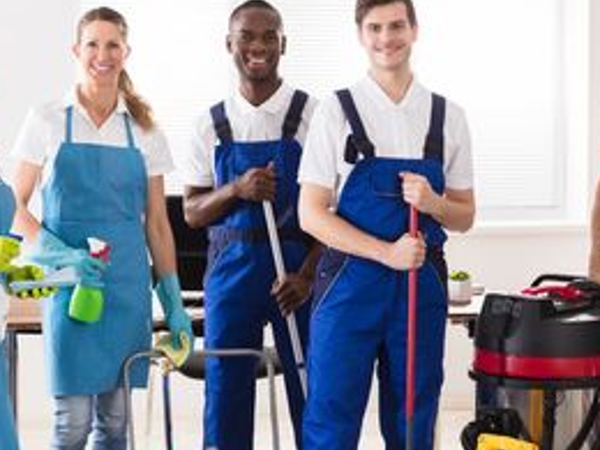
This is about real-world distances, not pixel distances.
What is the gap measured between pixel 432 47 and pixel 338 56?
381 millimetres

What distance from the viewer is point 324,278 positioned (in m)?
3.94

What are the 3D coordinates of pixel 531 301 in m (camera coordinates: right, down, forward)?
(0.50, 0.16, 3.65)

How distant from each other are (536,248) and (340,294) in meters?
2.89

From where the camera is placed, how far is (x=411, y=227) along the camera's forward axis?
12.5ft

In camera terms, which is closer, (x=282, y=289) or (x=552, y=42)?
(x=282, y=289)

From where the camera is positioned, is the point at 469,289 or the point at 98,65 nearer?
the point at 98,65

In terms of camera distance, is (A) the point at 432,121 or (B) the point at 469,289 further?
(B) the point at 469,289

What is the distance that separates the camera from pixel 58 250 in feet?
13.3

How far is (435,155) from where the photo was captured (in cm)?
392

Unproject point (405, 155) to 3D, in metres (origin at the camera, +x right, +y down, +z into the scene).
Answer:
(0.24, -0.16, 3.91)

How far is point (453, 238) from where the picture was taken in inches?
258

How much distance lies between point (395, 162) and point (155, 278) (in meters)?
0.85

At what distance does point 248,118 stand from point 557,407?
1.22 m

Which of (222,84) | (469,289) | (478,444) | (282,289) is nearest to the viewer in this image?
(478,444)

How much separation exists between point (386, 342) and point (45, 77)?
8.86 ft

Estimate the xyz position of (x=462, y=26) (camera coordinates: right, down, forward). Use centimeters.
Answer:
(64, -79, 672)

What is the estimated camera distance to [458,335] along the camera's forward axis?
6.57 metres

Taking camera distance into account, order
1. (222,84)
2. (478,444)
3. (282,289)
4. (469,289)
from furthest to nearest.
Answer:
(222,84)
(469,289)
(282,289)
(478,444)

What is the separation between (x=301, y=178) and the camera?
3968 millimetres

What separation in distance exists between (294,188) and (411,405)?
2.41ft

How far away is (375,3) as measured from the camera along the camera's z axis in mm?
3881

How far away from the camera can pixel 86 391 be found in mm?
4161
